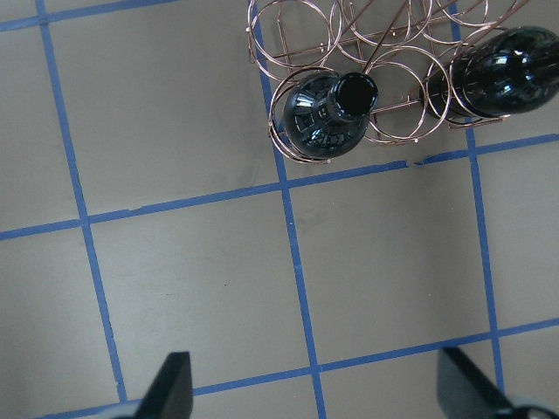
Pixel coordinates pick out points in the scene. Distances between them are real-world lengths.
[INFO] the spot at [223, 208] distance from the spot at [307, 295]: 15 cm.
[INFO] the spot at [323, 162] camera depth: 49 cm.
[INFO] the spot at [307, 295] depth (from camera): 51 cm.
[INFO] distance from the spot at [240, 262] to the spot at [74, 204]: 21 cm.
